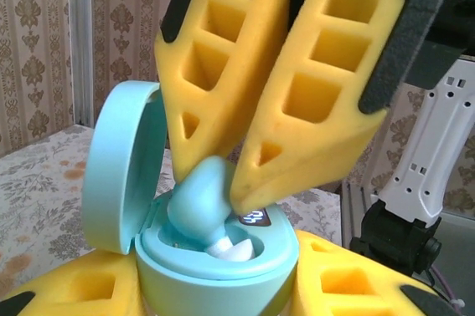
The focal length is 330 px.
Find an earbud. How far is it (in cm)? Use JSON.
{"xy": [198, 206], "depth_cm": 7.4}
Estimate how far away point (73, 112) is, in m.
0.940
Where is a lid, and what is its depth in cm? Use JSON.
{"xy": [124, 163], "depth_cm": 6.5}
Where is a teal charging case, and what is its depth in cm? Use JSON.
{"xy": [200, 293], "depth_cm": 6.6}
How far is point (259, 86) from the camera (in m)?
0.091
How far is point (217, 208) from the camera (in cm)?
7.6
